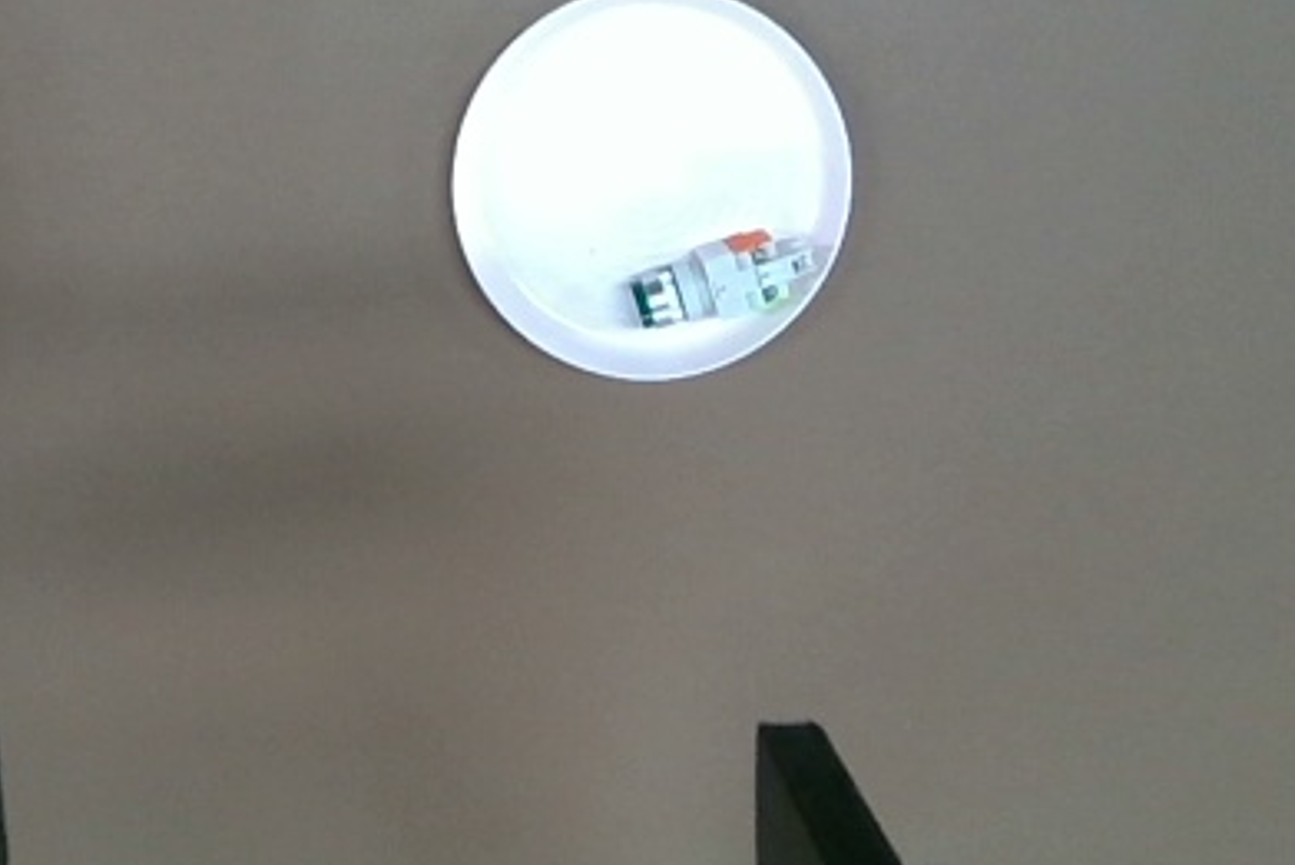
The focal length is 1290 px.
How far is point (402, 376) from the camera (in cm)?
63.2
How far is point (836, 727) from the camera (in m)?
0.651
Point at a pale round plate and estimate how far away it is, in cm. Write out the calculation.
Pixel: (650, 127)
Edges: (455, 182), (849, 182)
Size in pixels = 849 − 455 = 394 px
True size ≈ 18.2 cm
Distance = focal length × true size ÷ size in pixels = 1290 × 18.2 ÷ 394 = 59.6 cm
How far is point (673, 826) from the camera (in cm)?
66.6
